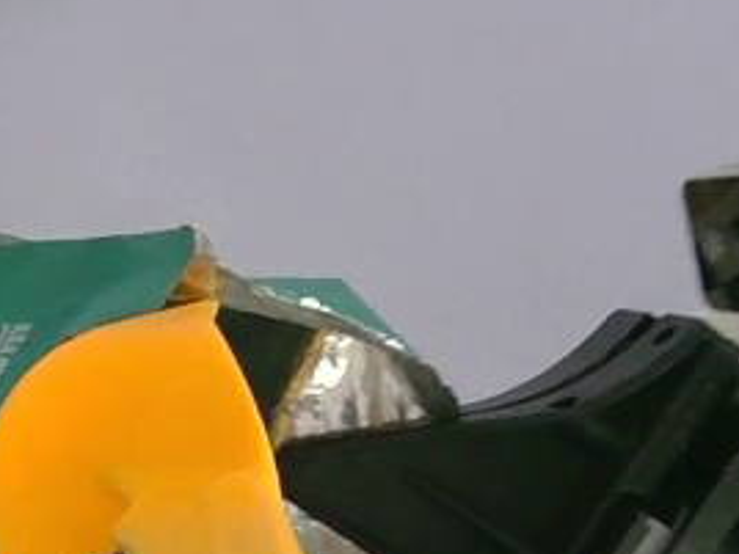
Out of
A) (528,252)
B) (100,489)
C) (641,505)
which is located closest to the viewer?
(100,489)

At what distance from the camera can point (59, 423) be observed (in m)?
0.176

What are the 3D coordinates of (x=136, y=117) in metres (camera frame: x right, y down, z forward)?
(-0.186, -0.125, 0.947)

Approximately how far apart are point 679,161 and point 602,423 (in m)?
0.619

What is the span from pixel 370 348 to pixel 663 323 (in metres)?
0.082

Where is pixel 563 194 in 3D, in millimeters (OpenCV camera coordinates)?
(141, -58, 912)

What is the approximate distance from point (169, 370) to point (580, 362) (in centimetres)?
19.5

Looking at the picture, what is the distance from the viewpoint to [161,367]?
7.06 inches

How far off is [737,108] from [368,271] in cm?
28.8

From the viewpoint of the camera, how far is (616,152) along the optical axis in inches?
35.90

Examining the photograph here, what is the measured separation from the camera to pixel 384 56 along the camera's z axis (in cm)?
93.5

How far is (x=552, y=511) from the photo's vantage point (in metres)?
0.321

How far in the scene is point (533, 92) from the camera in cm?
92.1

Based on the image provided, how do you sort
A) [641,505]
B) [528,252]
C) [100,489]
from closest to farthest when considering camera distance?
[100,489] < [641,505] < [528,252]

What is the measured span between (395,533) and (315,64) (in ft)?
2.182

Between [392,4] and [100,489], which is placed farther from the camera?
[392,4]

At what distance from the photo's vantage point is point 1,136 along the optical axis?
3.131ft

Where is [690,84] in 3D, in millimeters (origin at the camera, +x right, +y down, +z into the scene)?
(229, -136, 912)

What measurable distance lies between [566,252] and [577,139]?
0.273 feet

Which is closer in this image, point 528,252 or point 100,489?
point 100,489

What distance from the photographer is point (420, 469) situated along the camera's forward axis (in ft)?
1.043

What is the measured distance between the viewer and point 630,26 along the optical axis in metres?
0.920
